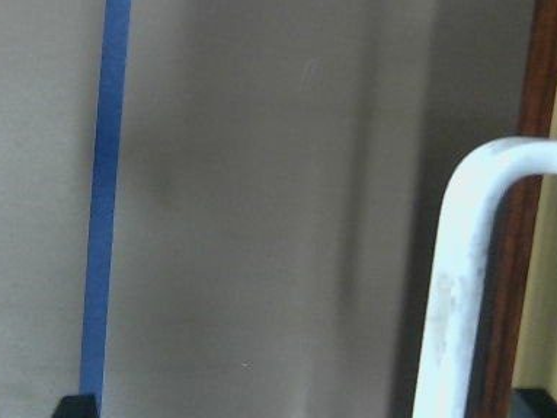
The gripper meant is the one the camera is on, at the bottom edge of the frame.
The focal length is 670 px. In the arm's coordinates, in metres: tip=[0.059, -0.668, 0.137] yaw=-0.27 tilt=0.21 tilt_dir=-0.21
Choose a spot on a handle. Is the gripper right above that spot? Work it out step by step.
Handle: at (460, 322)
Going straight down, the gripper lands at: (209, 264)
Error right in the image ≈ 0.036 m
Error up in the image ≈ 0.020 m (as if seen from straight overhead; perspective puts the point's pixel below the landing spot)
Image right, in the arm's axes = (cos(yaw), sin(yaw)) = (cos(-0.27), sin(-0.27)) = (0.964, -0.267)
Image up, in the arm's axes = (-sin(yaw), cos(yaw)) = (0.267, 0.964)
Move = error right × image right + error up × image up = 0.036 × (0.964, -0.267) + 0.020 × (0.267, 0.964) = (0.040, 0.010) m
Goal = tip + move = (0.059, -0.668) + (0.040, 0.010) = (0.099, -0.658) m
Length of the move = √(0.040² + 0.010²) = 0.041 m
Lined up (within 0.02 m)? 0.041 ≥ 0.02, so no
